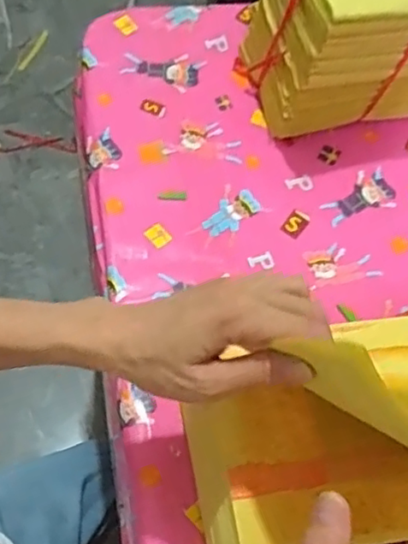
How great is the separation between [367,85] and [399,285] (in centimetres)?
17.4

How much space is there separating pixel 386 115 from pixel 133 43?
0.253m

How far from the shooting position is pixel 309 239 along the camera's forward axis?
22.96 inches

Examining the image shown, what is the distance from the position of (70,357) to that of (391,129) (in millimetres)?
438

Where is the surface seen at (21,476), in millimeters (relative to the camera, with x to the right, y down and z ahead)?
(-208, 232, 653)

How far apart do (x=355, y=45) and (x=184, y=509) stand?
390 millimetres

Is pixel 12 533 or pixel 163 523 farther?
pixel 12 533

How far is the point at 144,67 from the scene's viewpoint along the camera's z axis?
2.137 ft

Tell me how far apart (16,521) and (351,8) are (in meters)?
0.541

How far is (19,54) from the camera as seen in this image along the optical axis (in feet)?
5.203

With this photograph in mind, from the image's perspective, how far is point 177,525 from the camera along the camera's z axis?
0.434 metres

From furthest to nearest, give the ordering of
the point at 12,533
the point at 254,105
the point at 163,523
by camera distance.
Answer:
the point at 254,105 → the point at 12,533 → the point at 163,523

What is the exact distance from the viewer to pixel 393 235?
600 millimetres

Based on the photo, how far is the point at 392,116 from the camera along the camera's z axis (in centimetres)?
65.7

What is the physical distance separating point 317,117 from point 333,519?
0.408m

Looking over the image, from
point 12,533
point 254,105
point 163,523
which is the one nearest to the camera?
point 163,523

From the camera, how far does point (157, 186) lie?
0.588m

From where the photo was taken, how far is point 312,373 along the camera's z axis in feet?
1.083

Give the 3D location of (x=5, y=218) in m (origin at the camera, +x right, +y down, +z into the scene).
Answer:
(-0.456, -0.118, 1.415)

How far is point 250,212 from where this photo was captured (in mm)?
591

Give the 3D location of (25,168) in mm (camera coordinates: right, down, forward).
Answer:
(-419, -231, 1465)

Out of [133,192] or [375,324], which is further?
[133,192]
